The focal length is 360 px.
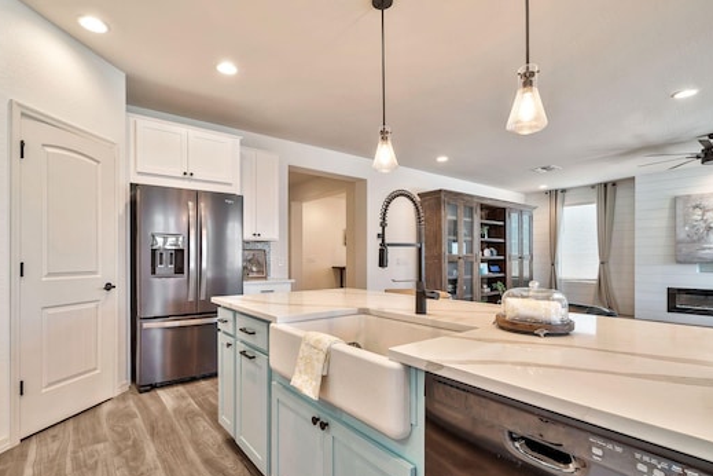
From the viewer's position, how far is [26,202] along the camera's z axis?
2151 mm

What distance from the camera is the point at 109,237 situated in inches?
104

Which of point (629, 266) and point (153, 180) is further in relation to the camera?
point (629, 266)

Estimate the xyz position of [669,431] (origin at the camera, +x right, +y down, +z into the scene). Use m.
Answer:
(0.47, 0.29, 0.52)

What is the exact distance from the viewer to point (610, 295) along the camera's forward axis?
6222mm

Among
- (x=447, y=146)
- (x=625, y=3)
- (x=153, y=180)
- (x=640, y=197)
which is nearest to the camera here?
(x=625, y=3)

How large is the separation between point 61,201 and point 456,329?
102 inches

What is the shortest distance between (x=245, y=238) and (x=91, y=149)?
4.92 ft

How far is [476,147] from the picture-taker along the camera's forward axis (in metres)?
4.64

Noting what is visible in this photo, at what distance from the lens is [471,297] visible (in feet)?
18.8

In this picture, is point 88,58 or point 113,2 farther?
point 88,58

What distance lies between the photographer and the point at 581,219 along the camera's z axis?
6.81 m

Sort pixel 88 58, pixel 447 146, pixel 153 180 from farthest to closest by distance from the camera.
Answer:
pixel 447 146
pixel 153 180
pixel 88 58

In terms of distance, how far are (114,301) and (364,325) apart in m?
2.05

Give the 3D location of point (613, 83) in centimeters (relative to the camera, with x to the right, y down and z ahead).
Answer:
(203, -121, 290)

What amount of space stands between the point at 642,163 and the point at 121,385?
22.3 feet

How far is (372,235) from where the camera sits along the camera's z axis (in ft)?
16.9

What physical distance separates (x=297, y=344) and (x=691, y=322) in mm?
6470

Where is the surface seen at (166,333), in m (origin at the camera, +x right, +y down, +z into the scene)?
(-1.57, 0.80, 2.90)

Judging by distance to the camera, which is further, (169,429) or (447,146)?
(447,146)

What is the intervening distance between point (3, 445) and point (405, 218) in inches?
192

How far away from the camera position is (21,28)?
2155mm

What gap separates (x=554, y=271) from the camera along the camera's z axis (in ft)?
23.0
